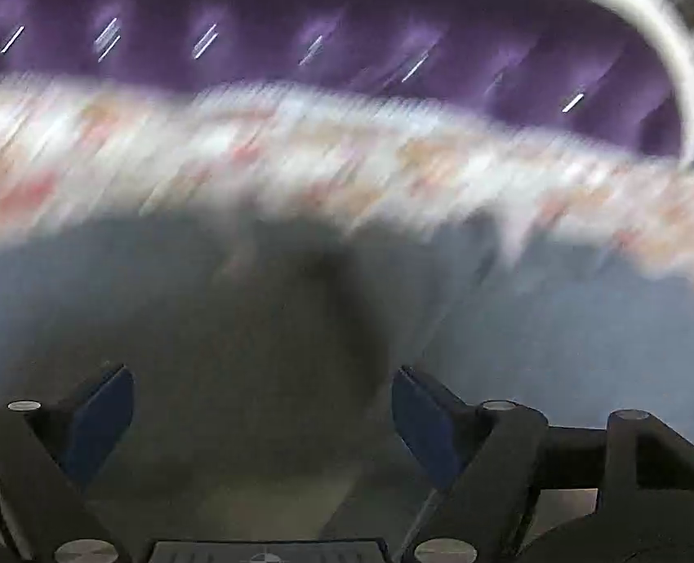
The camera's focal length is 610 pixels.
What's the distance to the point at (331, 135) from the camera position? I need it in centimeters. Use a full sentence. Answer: In this image, the depth of the point at (331, 135) is roughly 45.1 cm.
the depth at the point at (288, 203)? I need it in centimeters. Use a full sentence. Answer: From the lens, the point at (288, 203) is about 36.0 cm away.
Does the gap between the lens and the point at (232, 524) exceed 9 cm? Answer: Yes
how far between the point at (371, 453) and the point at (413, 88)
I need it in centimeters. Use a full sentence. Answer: As the crow flies, the point at (371, 453) to the point at (413, 88) is 38.6 cm.
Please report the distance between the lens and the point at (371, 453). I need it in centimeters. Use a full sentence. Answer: Along the camera's viewing axis, the point at (371, 453) is 22.7 cm out.
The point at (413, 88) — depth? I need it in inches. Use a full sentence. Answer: In this image, the depth of the point at (413, 88) is roughly 20.7 in.
